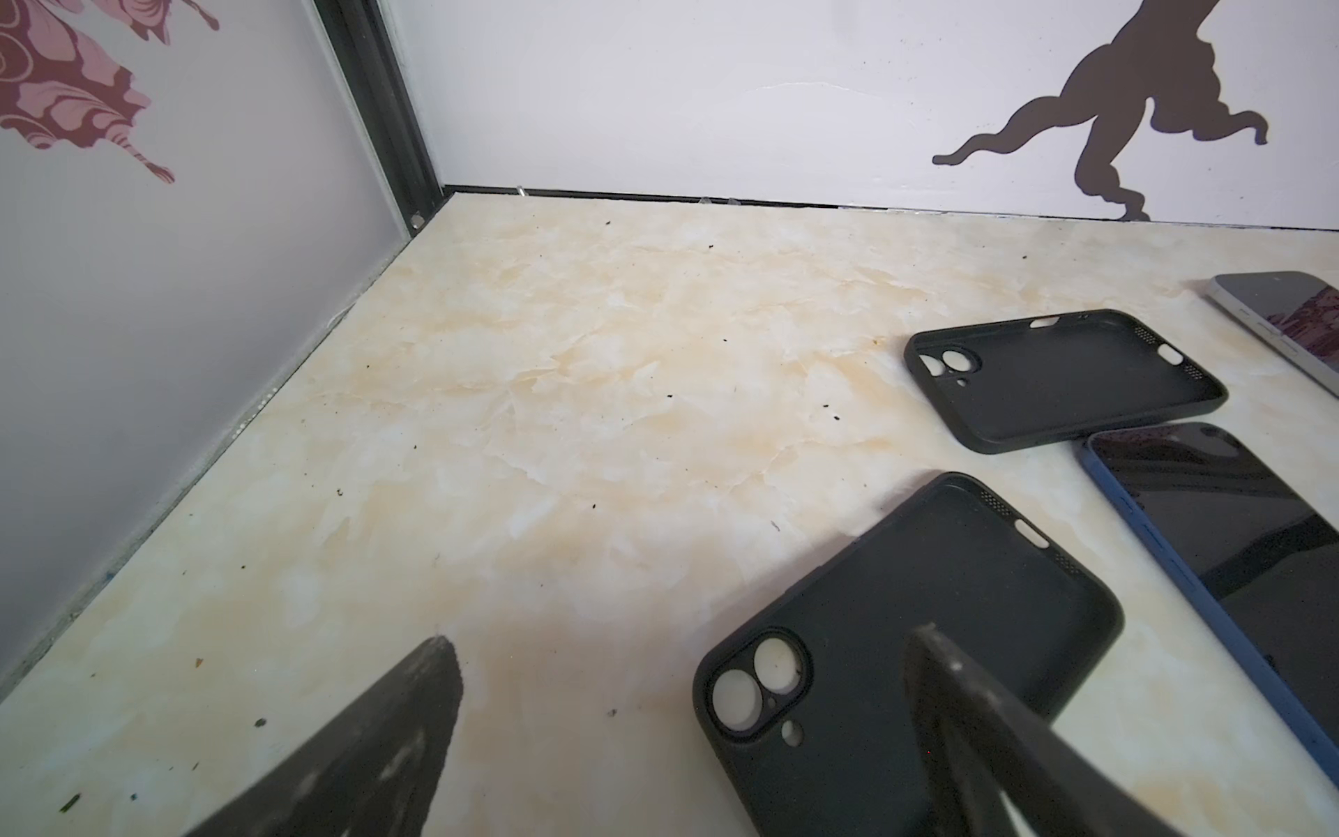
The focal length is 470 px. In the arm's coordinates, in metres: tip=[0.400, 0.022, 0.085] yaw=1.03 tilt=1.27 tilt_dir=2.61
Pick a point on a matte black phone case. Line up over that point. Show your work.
Matte black phone case: at (946, 565)
Spot straight below the gripper: (674, 757)
Gap right in the image ≈ 0.105 m
Gap up in the image ≈ 0.056 m
Image right, in the arm's axes = (cos(yaw), sin(yaw)) = (cos(1.03), sin(1.03)) = (0.515, 0.857)
Image up, in the arm's axes = (-sin(yaw), cos(yaw)) = (-0.857, 0.515)
Move = gap right × image right + gap up × image up = 0.105 × (0.515, 0.857) + 0.056 × (-0.857, 0.515) = (0.006, 0.119) m
New position = tip + move = (0.400, 0.022) + (0.006, 0.119) = (0.406, 0.141) m
Length of the move = √(0.006² + 0.119²) = 0.119 m
Lined up already (within 0.02 m)? 0.119 ≥ 0.02, so no
